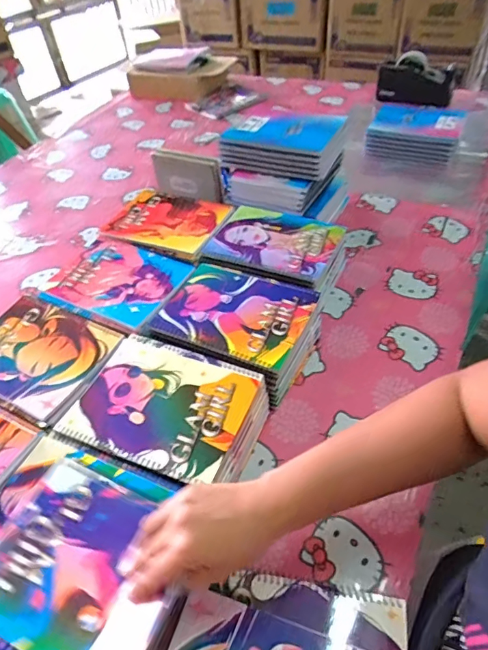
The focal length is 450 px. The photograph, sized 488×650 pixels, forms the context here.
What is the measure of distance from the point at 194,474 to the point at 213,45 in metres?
2.531

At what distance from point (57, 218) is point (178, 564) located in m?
0.878

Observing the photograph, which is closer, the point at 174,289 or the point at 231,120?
the point at 174,289

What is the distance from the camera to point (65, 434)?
0.505 metres

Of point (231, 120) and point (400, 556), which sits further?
point (231, 120)

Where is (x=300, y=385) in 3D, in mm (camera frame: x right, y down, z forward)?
(81, 86, 637)

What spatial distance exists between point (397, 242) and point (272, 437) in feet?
1.524

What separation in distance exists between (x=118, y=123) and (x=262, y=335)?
1.018 m

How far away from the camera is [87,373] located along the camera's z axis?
568 mm

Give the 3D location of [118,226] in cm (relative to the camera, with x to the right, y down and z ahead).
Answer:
(-22.6, -17.8, 80.4)

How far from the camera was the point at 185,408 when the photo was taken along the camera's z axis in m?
0.523

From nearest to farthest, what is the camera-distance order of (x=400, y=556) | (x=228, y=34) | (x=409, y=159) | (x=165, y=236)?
(x=400, y=556) < (x=165, y=236) < (x=409, y=159) < (x=228, y=34)

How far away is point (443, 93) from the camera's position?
1224 mm

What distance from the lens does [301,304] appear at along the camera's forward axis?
0.622m

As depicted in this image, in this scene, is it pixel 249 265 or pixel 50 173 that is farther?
pixel 50 173

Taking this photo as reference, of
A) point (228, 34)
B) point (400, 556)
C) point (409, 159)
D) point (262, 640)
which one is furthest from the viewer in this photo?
point (228, 34)

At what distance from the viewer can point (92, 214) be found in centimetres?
99.3

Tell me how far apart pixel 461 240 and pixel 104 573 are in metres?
0.782

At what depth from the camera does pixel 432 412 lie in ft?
1.270

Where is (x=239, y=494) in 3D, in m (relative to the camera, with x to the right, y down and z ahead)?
(-0.004, 0.139, 0.366)

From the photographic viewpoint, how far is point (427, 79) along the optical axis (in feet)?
3.900

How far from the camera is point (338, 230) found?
73.4cm

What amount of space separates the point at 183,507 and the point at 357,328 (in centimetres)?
43.2
